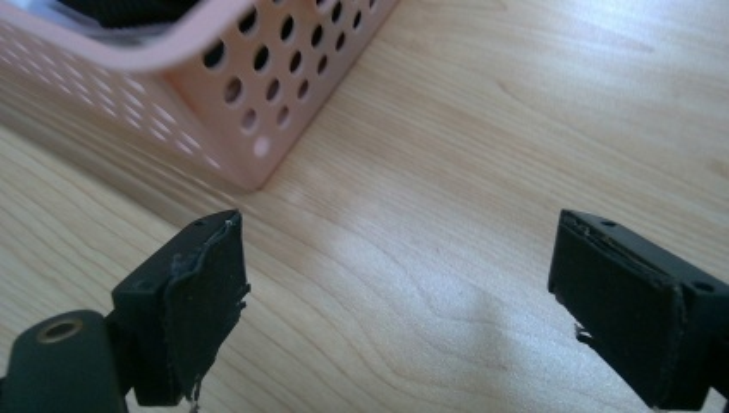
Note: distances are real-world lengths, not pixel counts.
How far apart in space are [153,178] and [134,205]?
1.5cm

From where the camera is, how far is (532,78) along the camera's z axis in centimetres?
17.6

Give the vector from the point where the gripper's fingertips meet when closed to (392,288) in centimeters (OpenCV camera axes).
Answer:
(0.2, 2.5, 3.0)

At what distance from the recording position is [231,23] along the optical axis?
89 mm

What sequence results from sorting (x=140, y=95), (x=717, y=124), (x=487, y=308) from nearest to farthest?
(x=140, y=95) < (x=487, y=308) < (x=717, y=124)

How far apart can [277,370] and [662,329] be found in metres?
0.114

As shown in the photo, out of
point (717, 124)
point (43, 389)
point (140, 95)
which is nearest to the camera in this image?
point (43, 389)

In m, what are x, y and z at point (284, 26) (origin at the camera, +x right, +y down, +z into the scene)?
(-0.027, -0.062, 0.128)

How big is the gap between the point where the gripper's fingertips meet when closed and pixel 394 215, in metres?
0.042

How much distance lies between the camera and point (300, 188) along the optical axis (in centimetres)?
16.3

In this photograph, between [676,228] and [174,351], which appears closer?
[174,351]

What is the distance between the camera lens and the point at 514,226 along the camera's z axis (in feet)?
0.485

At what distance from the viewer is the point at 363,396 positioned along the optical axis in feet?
0.420

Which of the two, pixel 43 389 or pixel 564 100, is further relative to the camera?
pixel 564 100

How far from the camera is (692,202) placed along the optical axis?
0.146m

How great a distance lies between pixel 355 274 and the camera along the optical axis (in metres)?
0.145

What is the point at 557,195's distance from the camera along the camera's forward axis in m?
0.152

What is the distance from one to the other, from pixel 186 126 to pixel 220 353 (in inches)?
3.24

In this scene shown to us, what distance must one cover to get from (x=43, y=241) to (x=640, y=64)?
283mm

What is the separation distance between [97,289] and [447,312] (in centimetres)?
14.1

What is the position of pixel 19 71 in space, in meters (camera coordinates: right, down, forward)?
(-0.182, -0.071, 0.197)

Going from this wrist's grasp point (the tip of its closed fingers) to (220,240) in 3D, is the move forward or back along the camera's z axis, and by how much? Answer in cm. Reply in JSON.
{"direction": "back", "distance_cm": 3.0}

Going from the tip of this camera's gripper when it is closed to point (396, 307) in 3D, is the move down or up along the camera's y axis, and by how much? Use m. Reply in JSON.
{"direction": "down", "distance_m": 0.031}

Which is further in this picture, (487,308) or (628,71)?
(628,71)

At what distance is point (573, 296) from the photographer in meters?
0.088

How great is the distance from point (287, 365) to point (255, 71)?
10.2 centimetres

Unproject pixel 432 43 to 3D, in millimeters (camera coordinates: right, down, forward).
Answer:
(35, -83, 190)
